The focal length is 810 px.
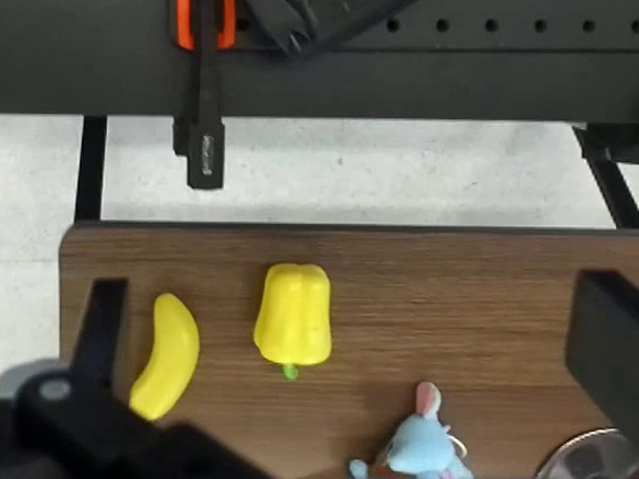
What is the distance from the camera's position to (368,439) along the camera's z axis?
573 mm

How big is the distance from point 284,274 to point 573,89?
19.8 cm

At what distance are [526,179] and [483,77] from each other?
0.95 m

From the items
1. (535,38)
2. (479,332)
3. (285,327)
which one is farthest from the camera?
(479,332)

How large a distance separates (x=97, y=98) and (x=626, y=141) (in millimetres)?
324

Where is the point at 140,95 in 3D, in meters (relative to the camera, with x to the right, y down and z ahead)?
(-0.097, -0.078, 0.429)

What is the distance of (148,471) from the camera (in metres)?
0.09

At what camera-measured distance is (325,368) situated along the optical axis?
21.87 inches

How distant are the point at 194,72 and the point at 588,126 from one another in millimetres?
273

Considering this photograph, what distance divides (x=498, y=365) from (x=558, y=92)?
195 millimetres

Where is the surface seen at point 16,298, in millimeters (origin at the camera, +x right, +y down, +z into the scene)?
(-497, 98, 1282)

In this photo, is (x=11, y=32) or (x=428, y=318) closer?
(x=11, y=32)

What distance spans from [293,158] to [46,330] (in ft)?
1.63

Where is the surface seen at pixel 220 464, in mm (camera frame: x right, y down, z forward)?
(-11, 25, 90)

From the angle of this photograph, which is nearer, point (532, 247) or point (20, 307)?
point (532, 247)

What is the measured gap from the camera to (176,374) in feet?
1.68

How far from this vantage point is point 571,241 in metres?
0.56

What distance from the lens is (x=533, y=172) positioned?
137.9cm

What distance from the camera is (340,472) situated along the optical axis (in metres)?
0.58

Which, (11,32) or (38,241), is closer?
(11,32)

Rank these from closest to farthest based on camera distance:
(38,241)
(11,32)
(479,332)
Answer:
(11,32), (479,332), (38,241)

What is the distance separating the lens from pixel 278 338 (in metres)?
0.51

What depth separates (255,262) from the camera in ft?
1.73
